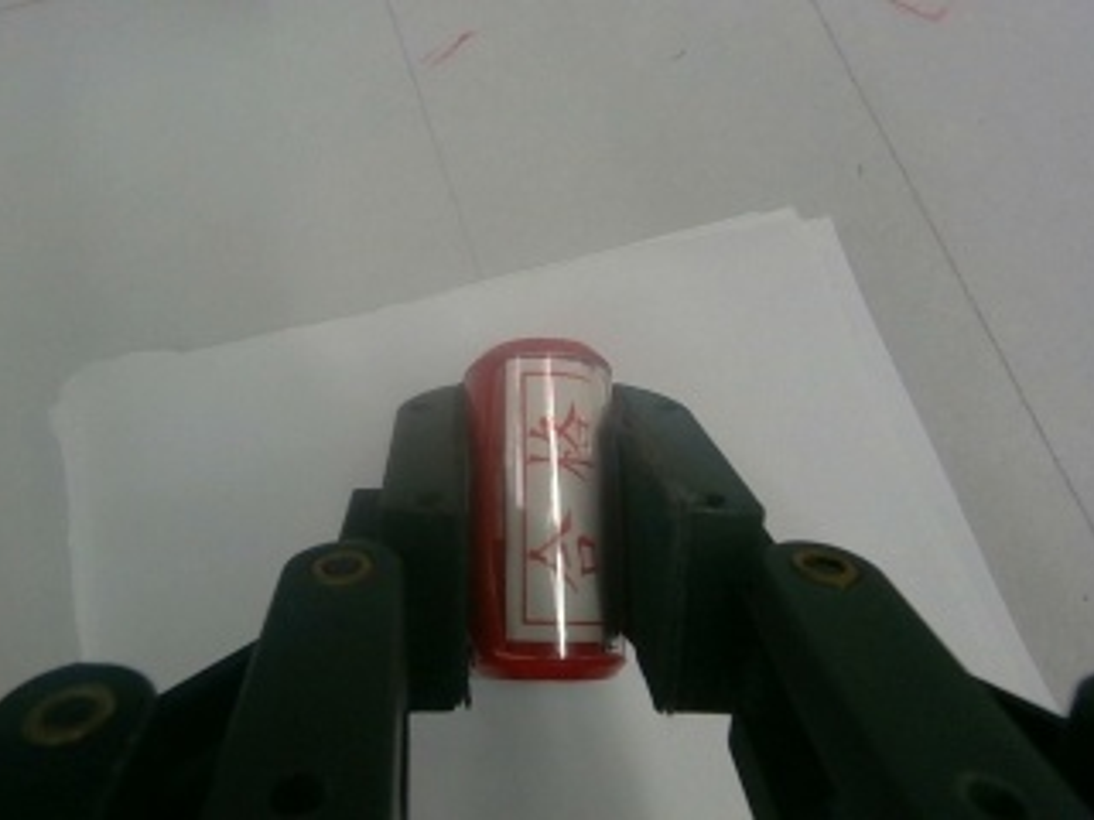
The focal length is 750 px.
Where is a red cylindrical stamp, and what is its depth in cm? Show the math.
Position in the image: (538, 380)
Edge pixels: (538, 339), (548, 677)
Apparent span = √((548 − 538)² + (677 − 339)²) = 338 px
True span ≈ 4.1 cm
Distance from the camera = focal length × true span ÷ apparent span = 750 × 4.1 ÷ 338 = 9.1 cm
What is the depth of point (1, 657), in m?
0.127
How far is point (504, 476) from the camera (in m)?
0.091
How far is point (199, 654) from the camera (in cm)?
12.7
